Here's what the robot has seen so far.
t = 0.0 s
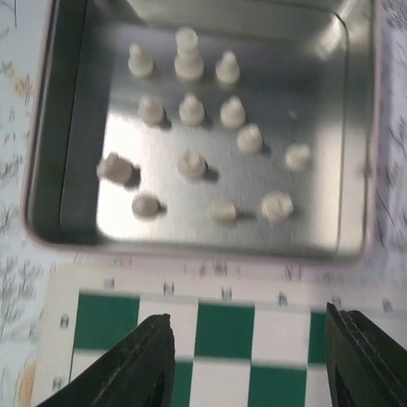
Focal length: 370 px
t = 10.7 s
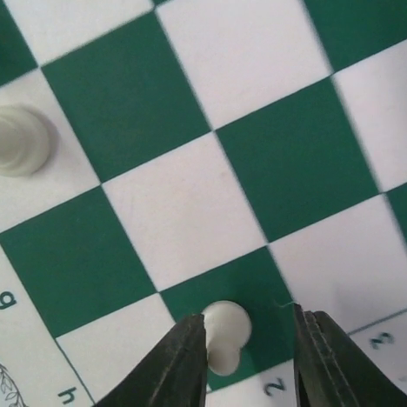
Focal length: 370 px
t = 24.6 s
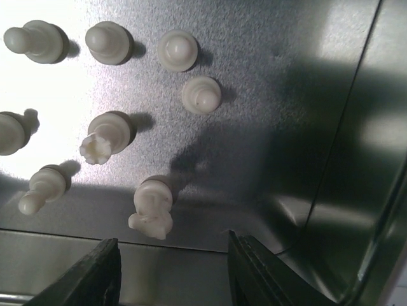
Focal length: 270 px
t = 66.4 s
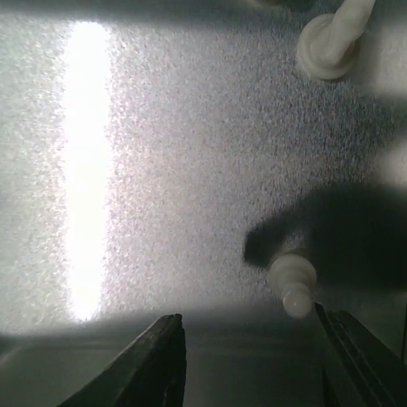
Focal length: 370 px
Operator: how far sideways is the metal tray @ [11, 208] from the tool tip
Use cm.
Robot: 8.4 left
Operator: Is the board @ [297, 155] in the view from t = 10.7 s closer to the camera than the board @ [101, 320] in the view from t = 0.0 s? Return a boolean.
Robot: true
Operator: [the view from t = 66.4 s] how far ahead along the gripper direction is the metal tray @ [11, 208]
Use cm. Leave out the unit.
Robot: 3.9
